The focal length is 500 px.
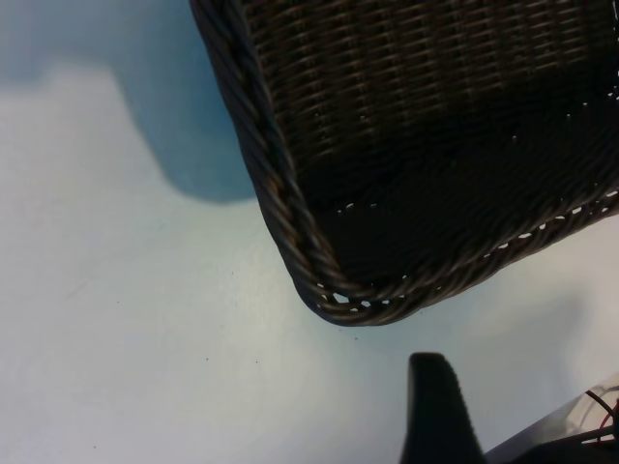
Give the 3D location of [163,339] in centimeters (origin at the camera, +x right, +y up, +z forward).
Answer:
(-8.0, -6.3, 26.5)

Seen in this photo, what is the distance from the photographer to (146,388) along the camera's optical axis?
26.7 cm

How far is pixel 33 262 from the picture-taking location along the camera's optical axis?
0.760 ft

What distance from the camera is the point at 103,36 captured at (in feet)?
0.727

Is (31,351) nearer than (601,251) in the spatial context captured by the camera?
Yes

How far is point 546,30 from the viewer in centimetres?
28.3

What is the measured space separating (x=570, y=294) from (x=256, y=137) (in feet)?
0.938

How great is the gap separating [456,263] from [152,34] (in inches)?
6.61

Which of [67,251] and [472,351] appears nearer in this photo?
[67,251]

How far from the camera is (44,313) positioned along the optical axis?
0.239 meters

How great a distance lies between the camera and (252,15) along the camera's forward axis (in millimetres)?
230

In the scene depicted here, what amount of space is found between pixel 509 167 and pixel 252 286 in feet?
0.488

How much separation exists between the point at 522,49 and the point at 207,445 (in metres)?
0.286

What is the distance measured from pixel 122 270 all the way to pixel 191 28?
4.76 inches

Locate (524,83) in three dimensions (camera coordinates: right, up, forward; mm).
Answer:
(119, 78, 286)

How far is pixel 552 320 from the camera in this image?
1.153 ft

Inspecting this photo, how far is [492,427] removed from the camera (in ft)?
1.164

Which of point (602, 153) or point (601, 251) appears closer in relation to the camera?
point (602, 153)

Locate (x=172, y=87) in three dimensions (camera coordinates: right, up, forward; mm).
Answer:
(-67, 63, 238)

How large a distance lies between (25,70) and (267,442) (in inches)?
9.29

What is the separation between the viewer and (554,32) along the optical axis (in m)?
0.284
